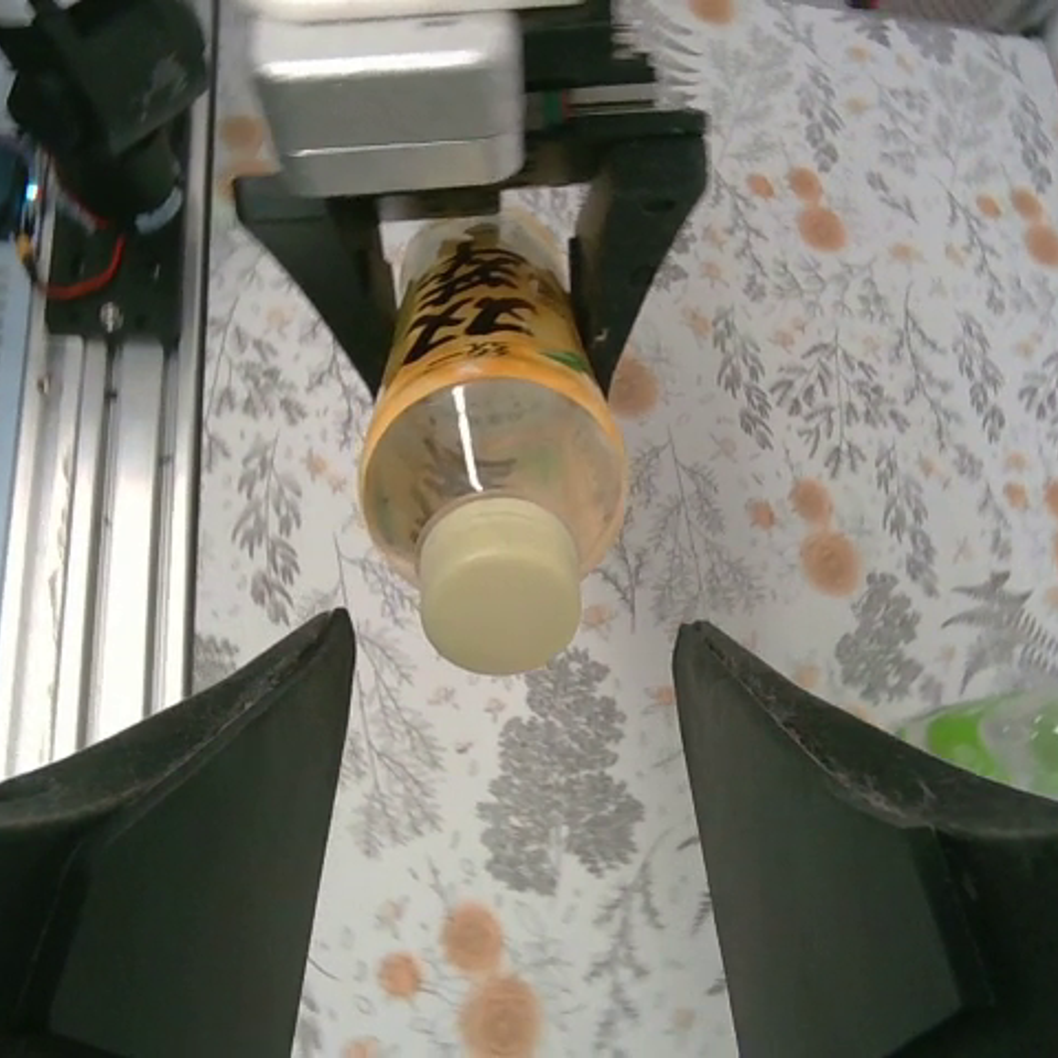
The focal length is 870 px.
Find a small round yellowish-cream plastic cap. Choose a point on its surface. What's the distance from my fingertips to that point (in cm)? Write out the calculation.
Where the fingertips would meet: pixel (512, 637), depth ≈ 14.9 cm
Small round yellowish-cream plastic cap: pixel (501, 574), depth ≈ 14.9 cm
Forward = object depth − fingertip depth = 14.9 − 14.9 = 0.0 cm
Right of the fingertips ≈ -0.2 cm
Down from the fingertips ≈ -1.1 cm
Distance = √(forward² + right² + down²) = √(0.0² + (-0.2)² + (-1.1)²) = 1.1 cm
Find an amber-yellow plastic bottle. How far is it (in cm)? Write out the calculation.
Pixel: (497, 452)
Edge pixels: (361, 489), (605, 404)
Size in pixels = √((605 − 361)² + (489 − 404)²) = 258 px
True size ≈ 5.3 cm
Depth = focal length × true size ÷ size in pixels = 870 × 5.3 ÷ 258 = 17.9 cm
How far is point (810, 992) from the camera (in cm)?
8.0
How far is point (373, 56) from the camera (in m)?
0.130
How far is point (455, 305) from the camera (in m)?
0.207
